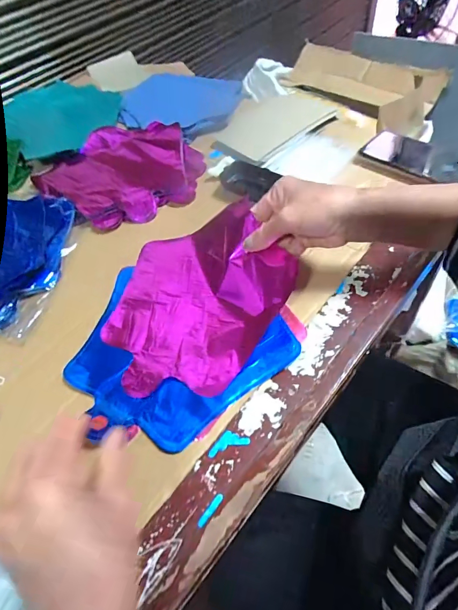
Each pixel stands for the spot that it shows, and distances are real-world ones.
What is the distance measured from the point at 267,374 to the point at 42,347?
0.26 meters

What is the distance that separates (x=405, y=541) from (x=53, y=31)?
123.2 cm

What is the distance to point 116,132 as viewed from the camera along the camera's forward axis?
2.120 feet

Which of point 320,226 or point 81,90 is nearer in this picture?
point 320,226

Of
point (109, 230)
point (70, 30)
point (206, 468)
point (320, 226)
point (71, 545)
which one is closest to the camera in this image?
point (71, 545)

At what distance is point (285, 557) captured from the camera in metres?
0.47

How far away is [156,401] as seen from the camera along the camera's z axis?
34.8cm

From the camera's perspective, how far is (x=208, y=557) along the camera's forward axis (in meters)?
0.26

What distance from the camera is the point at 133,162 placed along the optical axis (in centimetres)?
58.4

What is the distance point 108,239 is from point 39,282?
109 millimetres

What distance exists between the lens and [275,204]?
0.38 metres

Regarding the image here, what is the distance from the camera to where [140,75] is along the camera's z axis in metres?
0.89

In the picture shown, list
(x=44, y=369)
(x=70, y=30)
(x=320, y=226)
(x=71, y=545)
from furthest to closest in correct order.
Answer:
(x=70, y=30)
(x=44, y=369)
(x=320, y=226)
(x=71, y=545)

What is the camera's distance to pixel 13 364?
0.40 m

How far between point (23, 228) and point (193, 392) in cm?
36.7

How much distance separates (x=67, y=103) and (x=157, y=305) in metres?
0.60

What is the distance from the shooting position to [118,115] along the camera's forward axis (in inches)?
28.65

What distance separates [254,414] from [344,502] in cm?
70.0

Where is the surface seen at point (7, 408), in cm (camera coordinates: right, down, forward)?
(-22.8, 10.6, 36.5)

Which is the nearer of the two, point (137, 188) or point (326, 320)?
point (326, 320)

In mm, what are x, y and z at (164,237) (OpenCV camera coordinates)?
(-90, -94, 497)

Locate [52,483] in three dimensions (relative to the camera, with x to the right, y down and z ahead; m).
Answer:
(-0.113, 0.115, 0.228)
